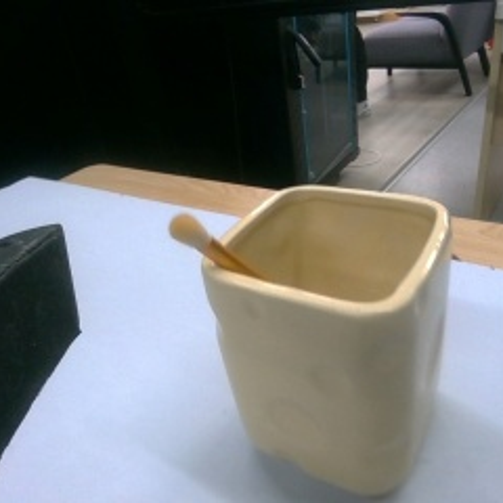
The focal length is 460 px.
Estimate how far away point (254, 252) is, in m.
0.206
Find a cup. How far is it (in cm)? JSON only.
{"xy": [338, 336], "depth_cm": 15.1}
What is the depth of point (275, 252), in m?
0.223
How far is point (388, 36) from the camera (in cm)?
320.3
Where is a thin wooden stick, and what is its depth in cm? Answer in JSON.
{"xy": [204, 244], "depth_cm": 16.6}
